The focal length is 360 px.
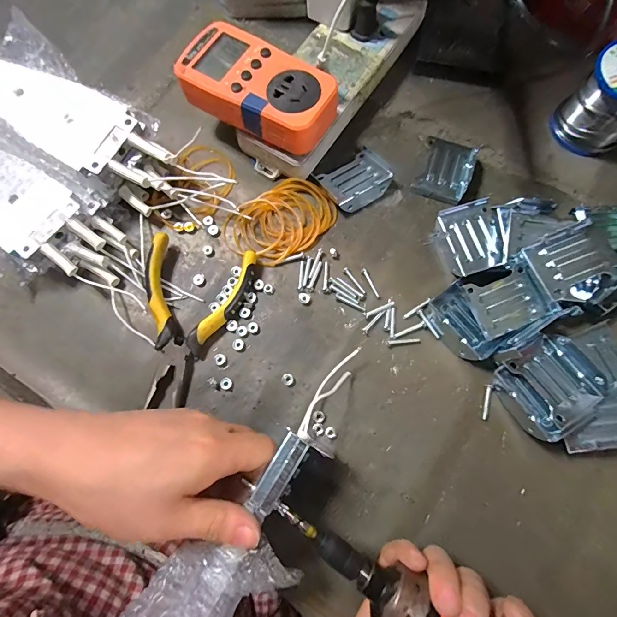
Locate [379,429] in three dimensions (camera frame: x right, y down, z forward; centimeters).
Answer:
(5.5, 9.3, 27.7)

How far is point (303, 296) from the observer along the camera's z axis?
303 millimetres

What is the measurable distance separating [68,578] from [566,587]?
0.342 m

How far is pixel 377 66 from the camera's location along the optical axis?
32.9 cm

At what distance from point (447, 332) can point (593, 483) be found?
0.502 ft

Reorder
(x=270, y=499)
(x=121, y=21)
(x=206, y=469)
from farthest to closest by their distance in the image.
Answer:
(x=121, y=21) → (x=270, y=499) → (x=206, y=469)

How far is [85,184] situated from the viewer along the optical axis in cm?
29.3

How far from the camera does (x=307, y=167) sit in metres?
0.322

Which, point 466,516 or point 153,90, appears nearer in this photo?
point 466,516

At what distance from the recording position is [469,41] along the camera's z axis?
35.6 centimetres

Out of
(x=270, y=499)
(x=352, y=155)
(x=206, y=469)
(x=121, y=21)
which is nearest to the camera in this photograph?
(x=206, y=469)

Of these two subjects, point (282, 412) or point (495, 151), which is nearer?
point (282, 412)

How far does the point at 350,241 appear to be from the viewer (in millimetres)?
320

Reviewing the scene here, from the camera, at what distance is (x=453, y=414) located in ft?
0.918

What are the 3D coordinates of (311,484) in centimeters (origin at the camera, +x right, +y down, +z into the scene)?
(0.2, 13.1, 26.8)

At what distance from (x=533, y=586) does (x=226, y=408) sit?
0.837 ft

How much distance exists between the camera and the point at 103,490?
17.4cm

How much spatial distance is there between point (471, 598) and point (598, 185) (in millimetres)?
356

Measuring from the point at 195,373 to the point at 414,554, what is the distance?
0.195 meters

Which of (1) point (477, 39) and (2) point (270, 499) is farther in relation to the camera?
(1) point (477, 39)

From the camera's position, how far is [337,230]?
32.2 cm

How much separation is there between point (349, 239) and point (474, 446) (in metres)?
0.196

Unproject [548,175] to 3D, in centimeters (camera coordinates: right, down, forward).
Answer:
(22.4, -12.4, 33.6)
